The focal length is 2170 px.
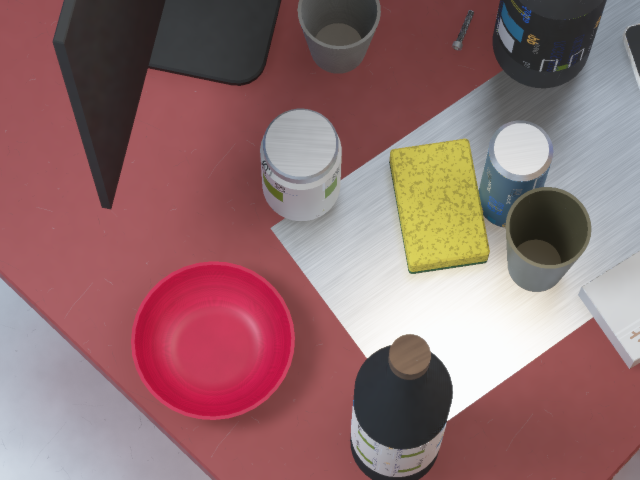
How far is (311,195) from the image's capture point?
1.83m

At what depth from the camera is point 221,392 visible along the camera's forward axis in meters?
1.85

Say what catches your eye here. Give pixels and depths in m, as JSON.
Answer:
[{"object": "sponge", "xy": [439, 206], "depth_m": 1.874}]

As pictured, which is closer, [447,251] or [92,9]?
[92,9]

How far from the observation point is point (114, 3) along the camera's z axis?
1584 millimetres

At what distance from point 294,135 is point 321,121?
0.03 m

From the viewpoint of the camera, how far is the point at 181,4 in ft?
6.39

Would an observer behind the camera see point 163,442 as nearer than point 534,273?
No

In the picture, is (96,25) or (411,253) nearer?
(96,25)

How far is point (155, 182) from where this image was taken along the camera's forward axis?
1.91 meters

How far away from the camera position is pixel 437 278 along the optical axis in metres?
1.88

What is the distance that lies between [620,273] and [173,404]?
0.40 m

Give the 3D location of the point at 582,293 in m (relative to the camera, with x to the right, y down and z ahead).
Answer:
(0.225, 0.046, 1.863)

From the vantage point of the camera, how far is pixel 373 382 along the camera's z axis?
1.63m

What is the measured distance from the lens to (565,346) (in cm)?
186.6

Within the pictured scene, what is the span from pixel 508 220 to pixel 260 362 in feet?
0.81

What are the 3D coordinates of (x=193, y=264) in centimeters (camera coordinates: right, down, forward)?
(-10.8, 2.1, 185.2)

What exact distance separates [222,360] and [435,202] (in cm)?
22.8
